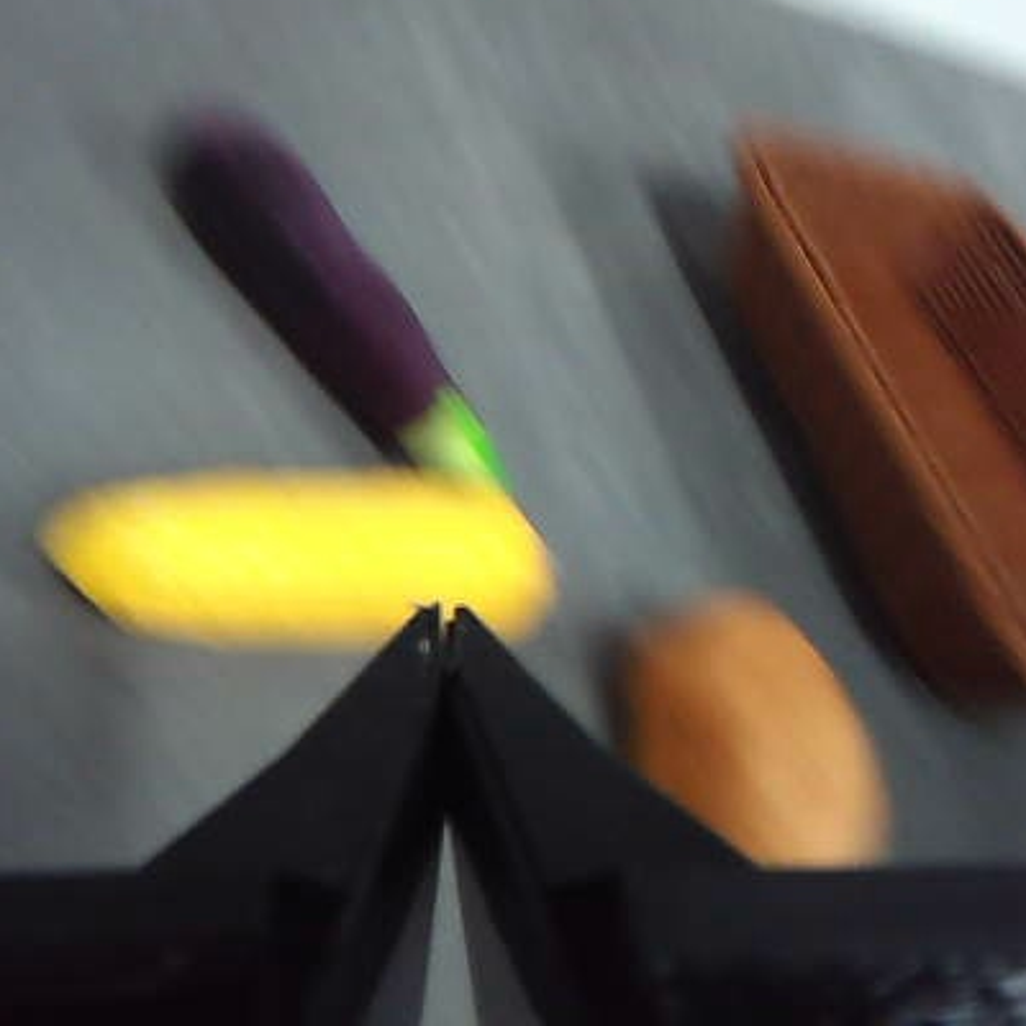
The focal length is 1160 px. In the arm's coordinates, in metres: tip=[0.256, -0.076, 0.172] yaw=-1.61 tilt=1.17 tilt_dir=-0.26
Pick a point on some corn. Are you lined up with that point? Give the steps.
Corn: pixel (298, 555)
Where the gripper would land if it went straight down: below the image
Offset right in the image ≈ 0.023 m
Offset up in the image ≈ 0.104 m
Image right, in the arm's axes = (cos(yaw), sin(yaw)) = (cos(-1.61), sin(-1.61)) = (-0.039, -0.999)
Image up, in the arm's axes = (-sin(yaw), cos(yaw)) = (0.999, -0.039)
Move = offset right * image right + offset up * image up = 0.023 * (-0.039, -0.999) + 0.104 * (0.999, -0.039) = (0.103, -0.027) m
Target = tip + move = (0.256, -0.076) + (0.103, -0.027) = (0.359, -0.103) m
Length of the move = sqrt(0.103^2 + (-0.027)^2) = 0.106 m
Lined up (within 0.02 m)? 0.106 >= 0.02, so no
